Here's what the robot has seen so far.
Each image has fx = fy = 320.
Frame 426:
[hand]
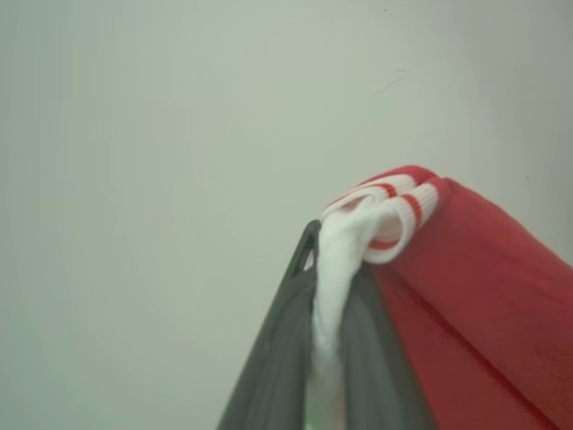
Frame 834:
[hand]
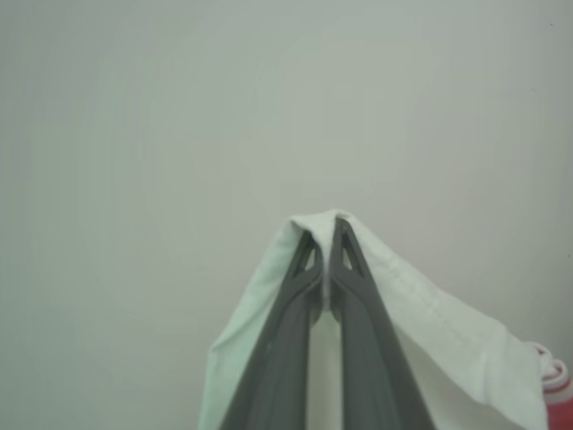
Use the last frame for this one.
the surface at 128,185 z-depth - 373mm
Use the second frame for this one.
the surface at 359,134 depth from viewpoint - 430mm
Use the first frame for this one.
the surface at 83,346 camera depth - 420mm
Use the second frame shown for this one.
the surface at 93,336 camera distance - 375mm
